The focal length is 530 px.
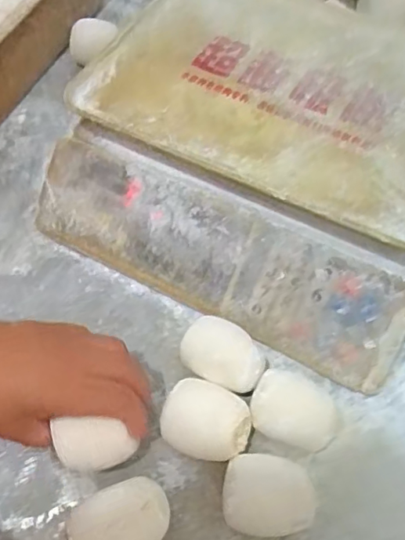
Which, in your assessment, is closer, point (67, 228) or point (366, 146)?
point (366, 146)

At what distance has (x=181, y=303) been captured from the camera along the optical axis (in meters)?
0.463

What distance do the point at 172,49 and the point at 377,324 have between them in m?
0.305

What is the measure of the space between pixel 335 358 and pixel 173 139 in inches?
8.60

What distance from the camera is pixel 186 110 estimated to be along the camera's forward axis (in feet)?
1.494

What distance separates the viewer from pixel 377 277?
39.6 centimetres

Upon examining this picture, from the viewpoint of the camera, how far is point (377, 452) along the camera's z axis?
15.85 inches

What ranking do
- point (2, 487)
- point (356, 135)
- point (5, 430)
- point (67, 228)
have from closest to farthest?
point (5, 430), point (2, 487), point (356, 135), point (67, 228)

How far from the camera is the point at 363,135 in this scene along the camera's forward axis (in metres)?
0.433

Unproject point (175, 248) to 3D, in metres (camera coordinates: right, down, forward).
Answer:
(-0.023, -0.019, 0.450)

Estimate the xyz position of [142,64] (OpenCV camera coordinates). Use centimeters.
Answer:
(-5.5, -18.8, 48.9)

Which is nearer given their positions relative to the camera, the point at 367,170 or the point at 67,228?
the point at 367,170

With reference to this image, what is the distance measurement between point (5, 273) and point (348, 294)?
302mm

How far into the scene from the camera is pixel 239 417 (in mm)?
367

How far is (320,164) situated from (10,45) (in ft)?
1.145

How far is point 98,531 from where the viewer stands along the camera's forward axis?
1.101 feet

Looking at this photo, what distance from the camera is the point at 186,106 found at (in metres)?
0.458

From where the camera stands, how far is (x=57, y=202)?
484mm

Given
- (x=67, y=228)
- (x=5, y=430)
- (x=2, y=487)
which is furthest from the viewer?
(x=67, y=228)

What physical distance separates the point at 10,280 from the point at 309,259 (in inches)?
10.56

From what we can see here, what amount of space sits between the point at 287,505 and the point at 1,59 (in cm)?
48.9

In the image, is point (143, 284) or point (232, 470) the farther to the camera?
point (143, 284)

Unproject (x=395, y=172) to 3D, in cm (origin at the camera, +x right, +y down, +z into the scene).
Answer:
(14.8, -7.5, 41.4)
